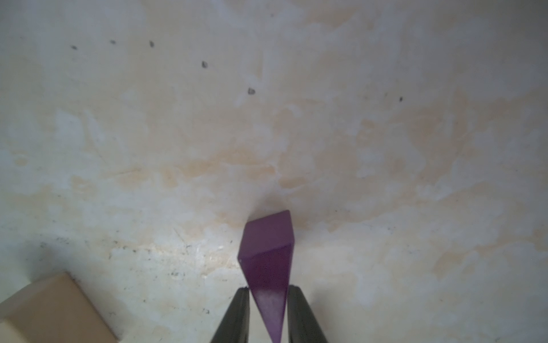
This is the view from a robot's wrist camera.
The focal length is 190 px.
The TCP must translate sideways to align with the wooden block, by 12.0 centimetres left.
In the wrist camera frame, the gripper points at the wooden block by going down.
